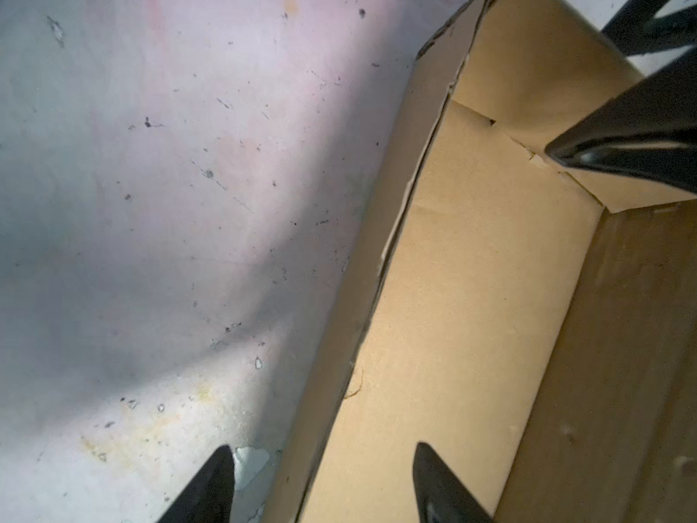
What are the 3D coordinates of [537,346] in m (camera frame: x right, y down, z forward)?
(0.117, 0.051, 0.196)

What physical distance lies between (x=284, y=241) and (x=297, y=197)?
1.9cm

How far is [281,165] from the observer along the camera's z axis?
13.2 centimetres

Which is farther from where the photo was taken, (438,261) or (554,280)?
(554,280)

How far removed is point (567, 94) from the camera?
0.468 ft

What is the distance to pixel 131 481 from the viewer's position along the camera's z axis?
112mm

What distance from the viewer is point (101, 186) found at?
10.6 cm

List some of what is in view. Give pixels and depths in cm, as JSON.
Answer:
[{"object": "box", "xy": [459, 316], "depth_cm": 17.2}]

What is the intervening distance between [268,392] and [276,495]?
4.2 centimetres

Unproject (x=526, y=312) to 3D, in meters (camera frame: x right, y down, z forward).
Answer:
(0.106, 0.030, 0.190)

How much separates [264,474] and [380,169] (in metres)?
0.148

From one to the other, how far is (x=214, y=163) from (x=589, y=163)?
153mm

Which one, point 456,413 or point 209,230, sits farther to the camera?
point 456,413

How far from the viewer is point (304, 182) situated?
13.6 centimetres

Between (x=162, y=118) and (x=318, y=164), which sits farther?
(x=318, y=164)

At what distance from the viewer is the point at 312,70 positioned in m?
0.135

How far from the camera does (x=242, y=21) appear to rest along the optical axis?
0.404ft

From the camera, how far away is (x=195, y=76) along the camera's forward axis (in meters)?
0.117
